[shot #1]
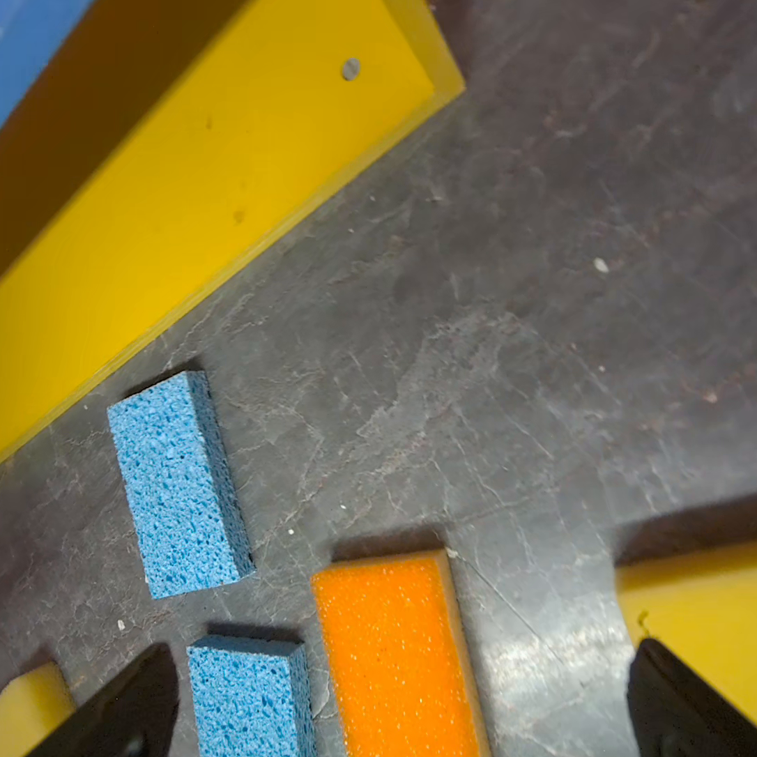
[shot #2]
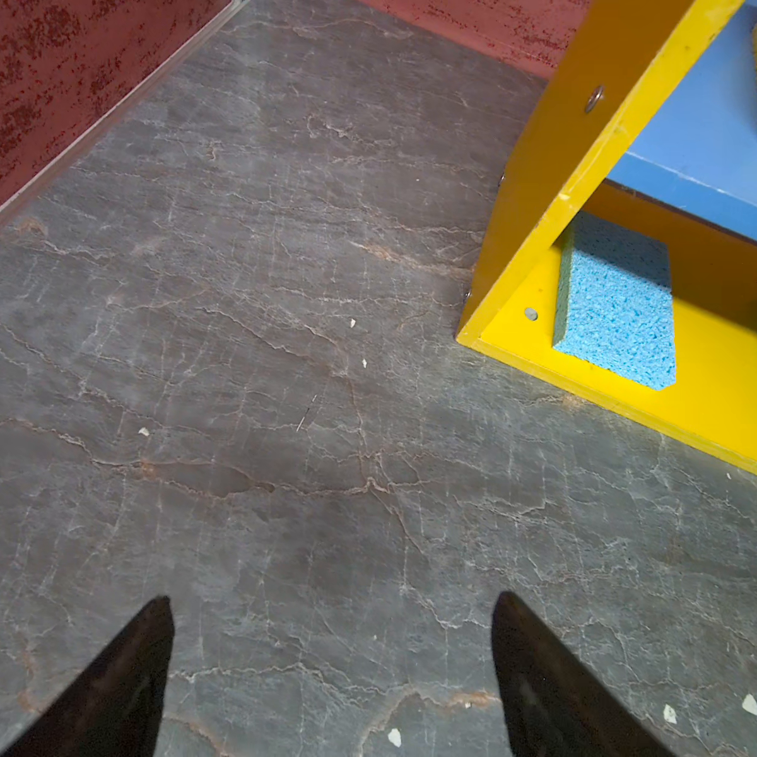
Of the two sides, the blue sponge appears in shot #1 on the left.
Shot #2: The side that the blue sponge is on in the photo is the right.
